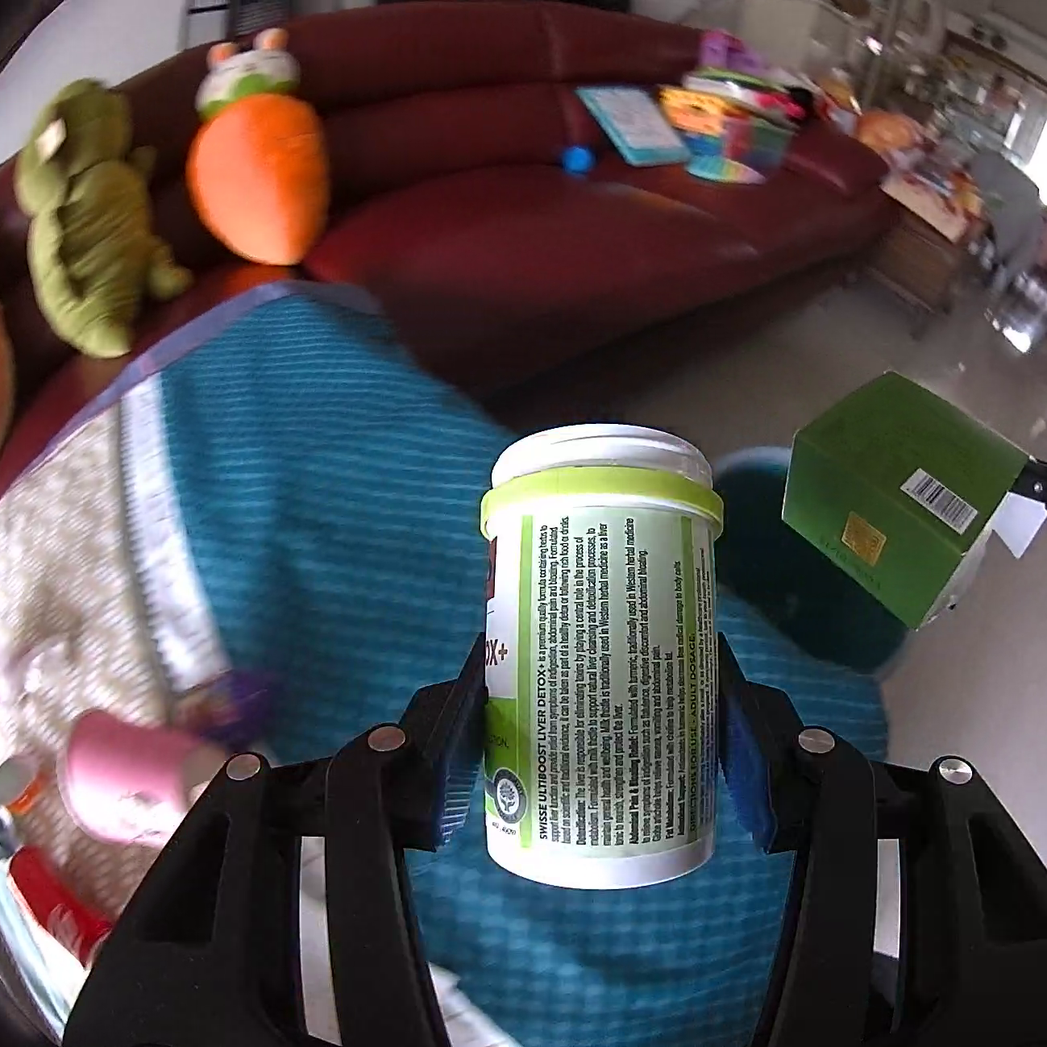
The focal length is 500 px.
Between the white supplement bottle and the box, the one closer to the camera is the white supplement bottle.
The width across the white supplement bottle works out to 0.047 meters.
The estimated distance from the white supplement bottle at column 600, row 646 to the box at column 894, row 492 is 0.161 meters.
